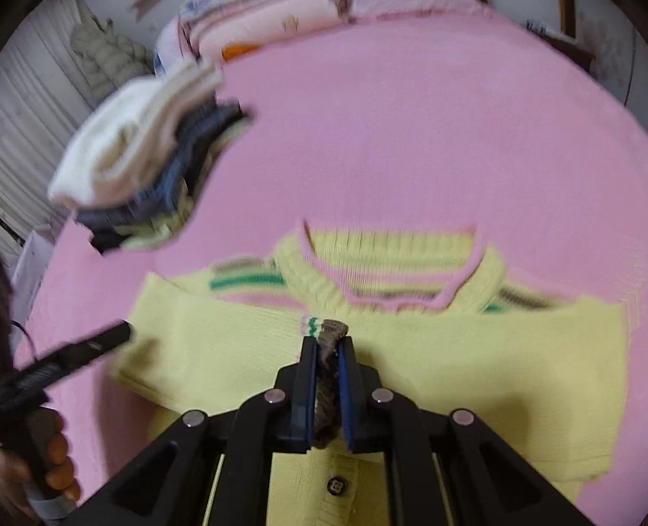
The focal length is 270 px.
Measure how far pixel (462, 239) and pixel (239, 125) are from each other. Use centimeters.
37.6 centimetres
depth from camera for pixel (285, 54)
Use centimeters.
62.0 centimetres
Please tell me the depth of pixel (306, 283) as seen from the camera. Use centimeters.
18.8 centimetres
How far into the scene is pixel (238, 72), counting from the camera, in centimeters?
66.3 centimetres
What's the additional depth of pixel (343, 165) compared with pixel (404, 308), in centimeters?
9.0 centimetres
